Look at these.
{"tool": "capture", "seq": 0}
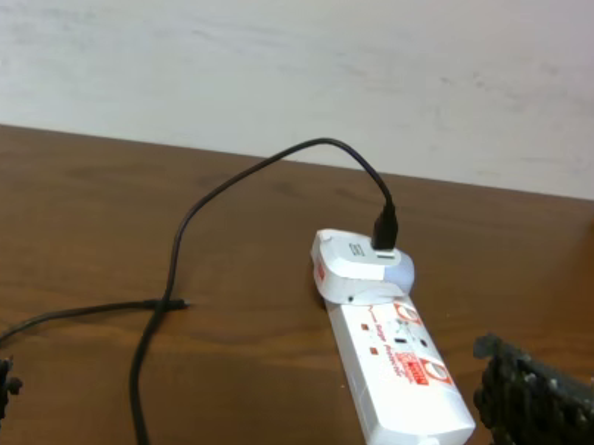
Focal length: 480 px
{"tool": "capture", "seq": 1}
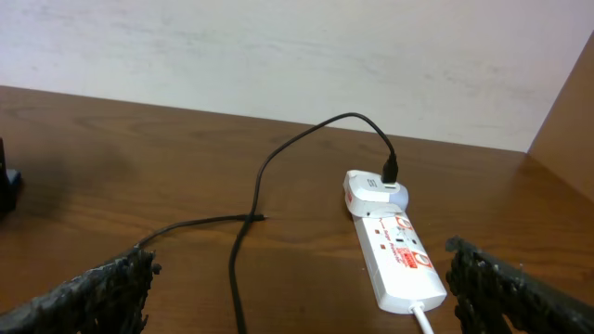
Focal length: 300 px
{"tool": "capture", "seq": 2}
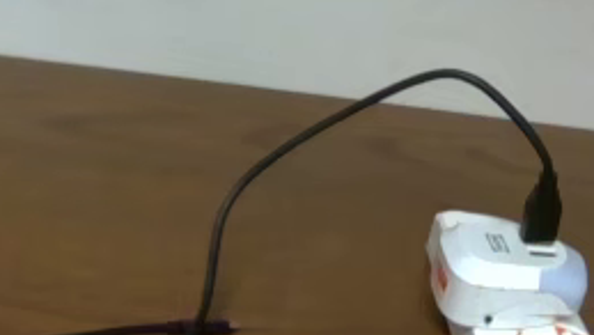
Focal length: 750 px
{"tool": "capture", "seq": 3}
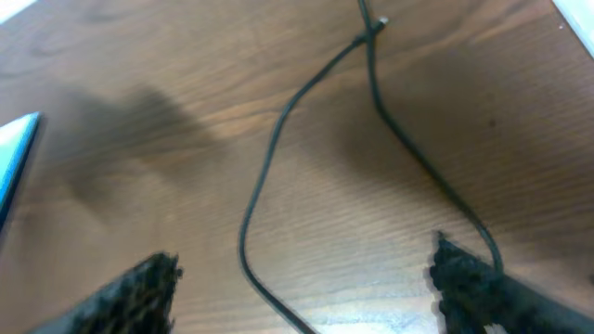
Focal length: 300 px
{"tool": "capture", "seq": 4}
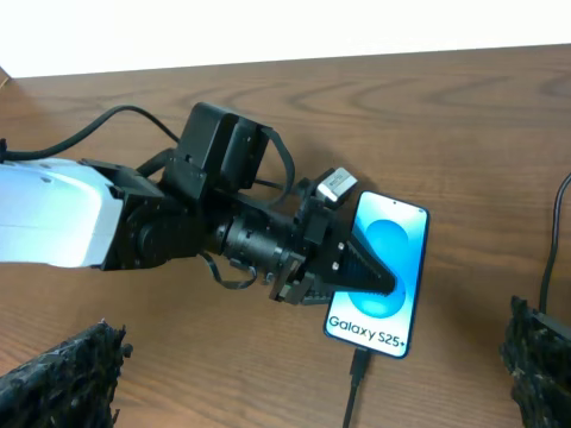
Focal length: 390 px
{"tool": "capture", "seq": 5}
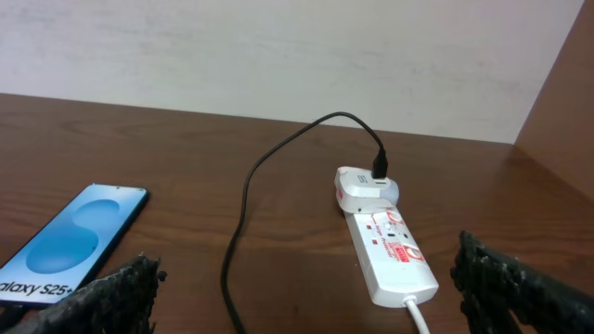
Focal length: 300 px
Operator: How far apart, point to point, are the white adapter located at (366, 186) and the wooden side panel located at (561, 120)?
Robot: Roughly 19.5 inches in a straight line.
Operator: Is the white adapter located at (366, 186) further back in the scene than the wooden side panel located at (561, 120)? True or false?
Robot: False
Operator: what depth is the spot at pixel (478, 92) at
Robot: That's 23.9 inches.
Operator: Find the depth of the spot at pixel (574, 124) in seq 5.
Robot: That's 21.6 inches.
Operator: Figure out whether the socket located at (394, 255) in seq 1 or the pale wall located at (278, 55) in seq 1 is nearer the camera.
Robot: The socket is in front.
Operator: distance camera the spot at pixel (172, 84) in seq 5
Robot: 22.1 inches or so.
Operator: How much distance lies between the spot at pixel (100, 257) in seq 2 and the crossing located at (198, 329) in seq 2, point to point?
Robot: My estimate is 3.0 inches.
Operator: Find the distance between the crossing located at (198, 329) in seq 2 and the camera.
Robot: Close to 13.6 inches.
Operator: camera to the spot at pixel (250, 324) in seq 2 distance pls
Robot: It's roughly 14.0 inches from the lens.
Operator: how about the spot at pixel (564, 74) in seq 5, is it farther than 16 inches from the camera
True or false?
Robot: True
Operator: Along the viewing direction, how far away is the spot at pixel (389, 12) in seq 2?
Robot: I'd say 22.5 inches.
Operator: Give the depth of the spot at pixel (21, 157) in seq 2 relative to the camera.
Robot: 18.4 inches or so.
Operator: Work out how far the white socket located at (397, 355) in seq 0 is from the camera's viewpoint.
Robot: That's 12.2 inches.
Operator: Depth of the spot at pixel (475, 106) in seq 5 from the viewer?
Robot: About 24.5 inches.
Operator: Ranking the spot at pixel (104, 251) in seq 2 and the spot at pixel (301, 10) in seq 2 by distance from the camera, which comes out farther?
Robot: The spot at pixel (301, 10) in seq 2 sits farther back.
